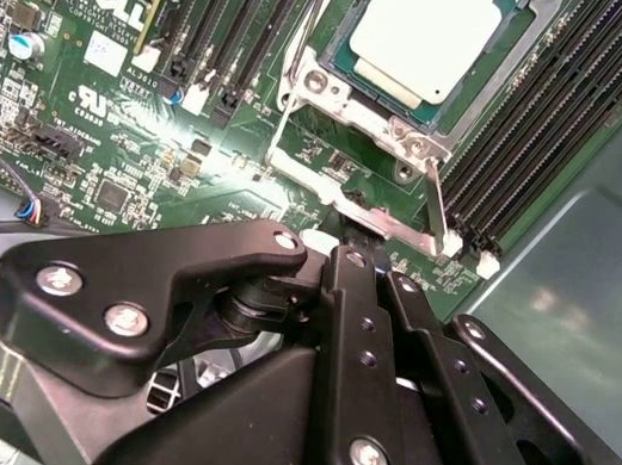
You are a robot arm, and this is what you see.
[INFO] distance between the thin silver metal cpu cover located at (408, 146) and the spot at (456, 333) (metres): 0.088
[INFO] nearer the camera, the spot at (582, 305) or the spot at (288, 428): spot at (288, 428)
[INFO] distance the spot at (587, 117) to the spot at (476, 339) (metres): 0.119
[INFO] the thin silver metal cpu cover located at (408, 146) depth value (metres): 0.186
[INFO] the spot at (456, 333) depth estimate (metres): 0.121
